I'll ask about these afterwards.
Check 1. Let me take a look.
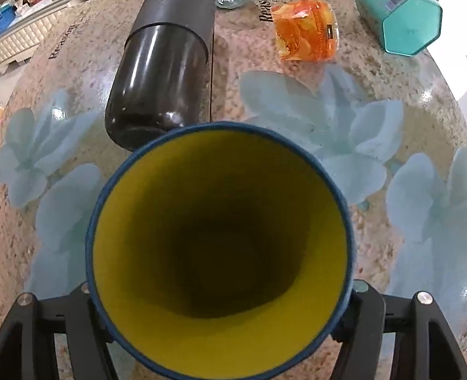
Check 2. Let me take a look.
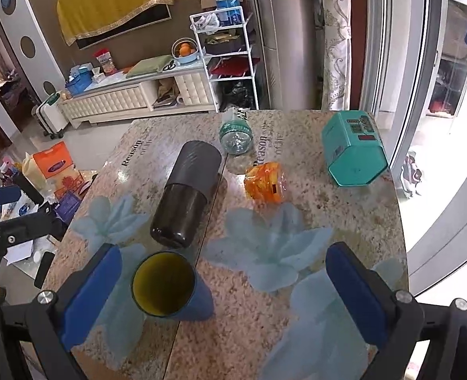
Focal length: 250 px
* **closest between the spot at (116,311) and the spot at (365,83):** spot at (116,311)
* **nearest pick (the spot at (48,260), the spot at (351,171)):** spot at (351,171)
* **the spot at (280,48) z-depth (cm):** 127
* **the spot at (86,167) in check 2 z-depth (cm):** 185
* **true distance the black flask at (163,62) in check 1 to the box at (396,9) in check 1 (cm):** 25
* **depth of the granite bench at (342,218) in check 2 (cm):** 37
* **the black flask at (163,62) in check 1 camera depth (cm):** 15
